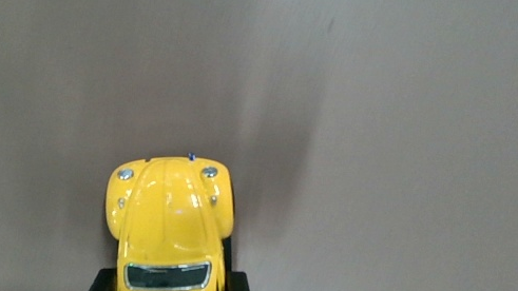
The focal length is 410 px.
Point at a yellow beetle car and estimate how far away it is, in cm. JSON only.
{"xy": [170, 212], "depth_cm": 13.6}
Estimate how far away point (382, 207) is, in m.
0.16
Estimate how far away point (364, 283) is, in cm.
16.7
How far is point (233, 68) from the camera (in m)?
0.16
